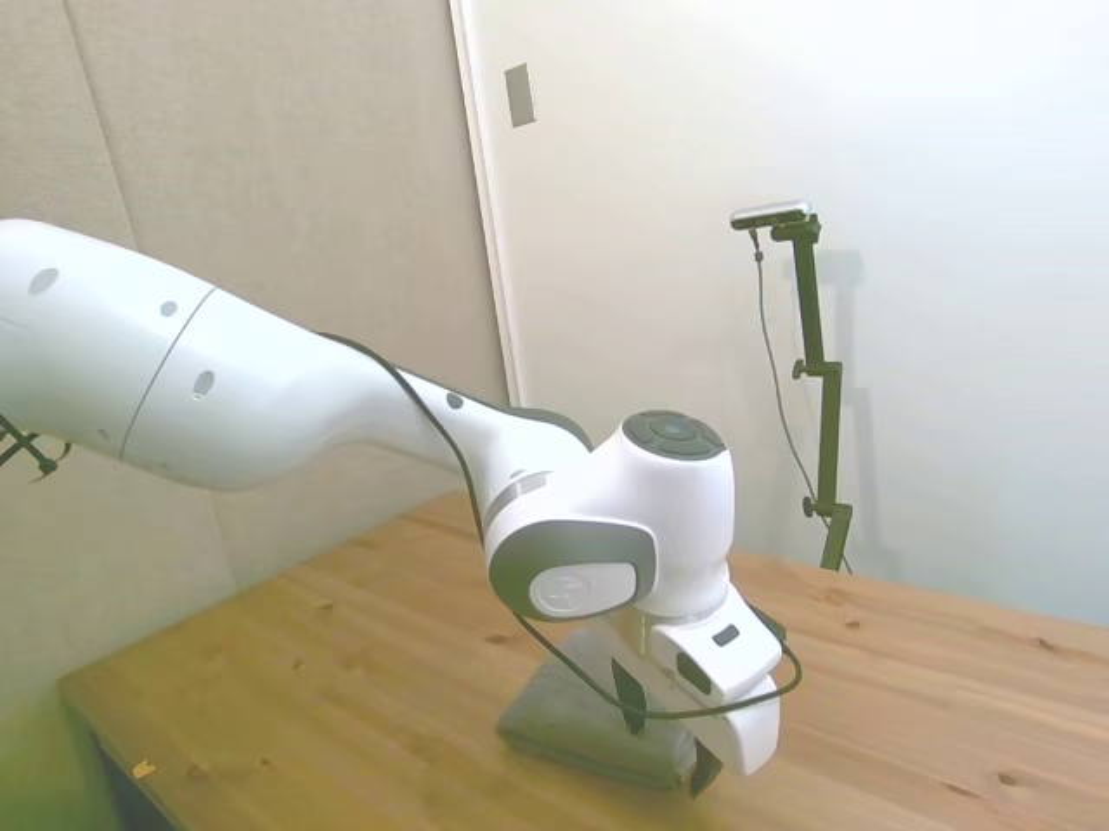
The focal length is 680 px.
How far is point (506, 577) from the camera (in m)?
0.436
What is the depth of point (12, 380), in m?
0.322
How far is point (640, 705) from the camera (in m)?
0.639
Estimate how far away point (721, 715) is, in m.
0.497
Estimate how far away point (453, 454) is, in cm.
52.0
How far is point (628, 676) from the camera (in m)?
0.608
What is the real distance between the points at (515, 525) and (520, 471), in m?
0.052
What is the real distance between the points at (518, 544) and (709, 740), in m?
0.234
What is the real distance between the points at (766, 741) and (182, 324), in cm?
46.2
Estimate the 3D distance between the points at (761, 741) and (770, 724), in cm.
1.3
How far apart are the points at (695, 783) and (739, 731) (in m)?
0.136
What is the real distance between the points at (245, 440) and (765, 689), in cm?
38.0
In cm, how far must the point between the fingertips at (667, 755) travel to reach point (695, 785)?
5.1
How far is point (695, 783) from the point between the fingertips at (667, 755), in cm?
5.1
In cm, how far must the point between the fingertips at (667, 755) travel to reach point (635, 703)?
5.3
